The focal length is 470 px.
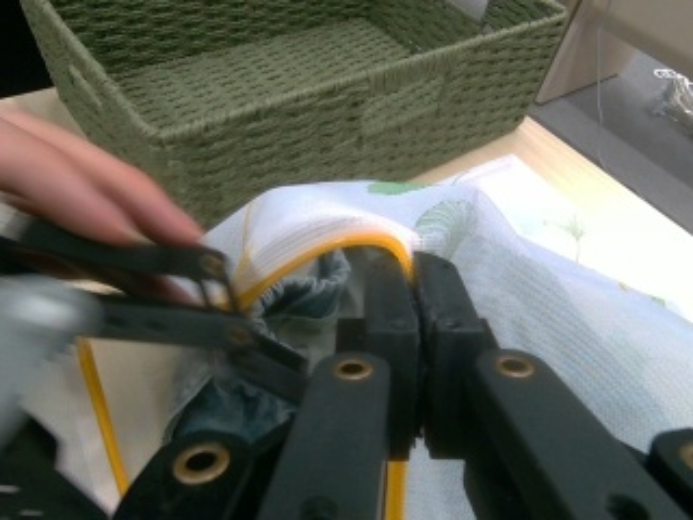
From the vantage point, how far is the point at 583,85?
1816mm

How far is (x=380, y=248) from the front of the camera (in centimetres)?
13.3

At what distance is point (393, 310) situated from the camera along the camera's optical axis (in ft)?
0.283

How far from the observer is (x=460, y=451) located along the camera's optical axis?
80mm

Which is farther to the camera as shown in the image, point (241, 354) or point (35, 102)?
point (35, 102)

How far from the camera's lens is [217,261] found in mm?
169

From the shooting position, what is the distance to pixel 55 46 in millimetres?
338

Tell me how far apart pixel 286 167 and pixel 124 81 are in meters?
0.245

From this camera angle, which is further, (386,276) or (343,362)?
(386,276)

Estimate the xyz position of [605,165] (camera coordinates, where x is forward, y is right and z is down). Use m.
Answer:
(1.577, 0.888, -0.323)

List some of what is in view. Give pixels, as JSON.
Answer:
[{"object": "bag", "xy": [598, 326]}]

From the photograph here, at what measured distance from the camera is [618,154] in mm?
1624

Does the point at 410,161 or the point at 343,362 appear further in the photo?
the point at 410,161

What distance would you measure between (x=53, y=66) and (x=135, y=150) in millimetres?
178

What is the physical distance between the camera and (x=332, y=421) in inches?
2.33

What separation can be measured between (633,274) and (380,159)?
23.3 cm

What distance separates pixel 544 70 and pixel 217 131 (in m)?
0.337

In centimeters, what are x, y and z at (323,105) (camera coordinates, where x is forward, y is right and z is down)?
(29.4, -1.4, -9.7)
